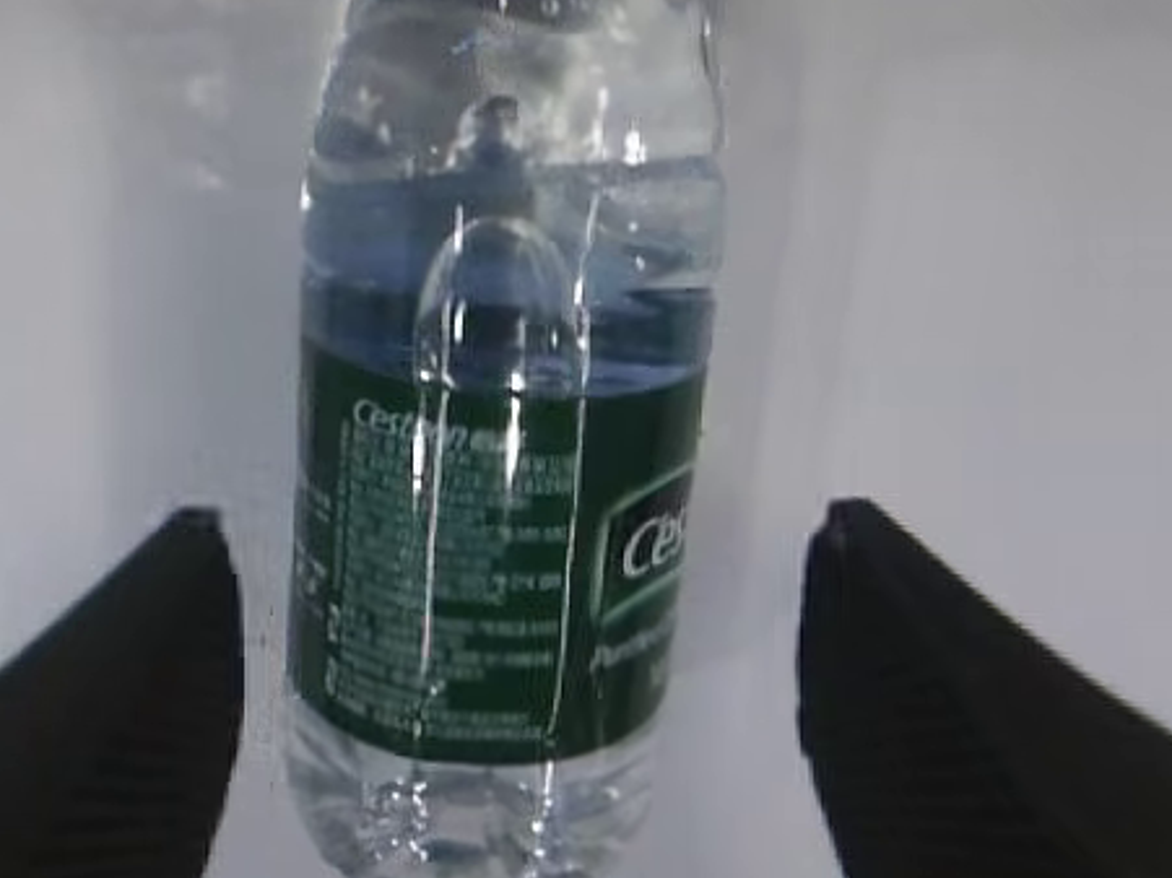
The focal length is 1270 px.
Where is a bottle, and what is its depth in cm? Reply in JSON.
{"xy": [515, 183], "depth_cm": 16.0}
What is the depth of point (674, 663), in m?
0.238
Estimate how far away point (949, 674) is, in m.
0.086
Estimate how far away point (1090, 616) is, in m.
0.232
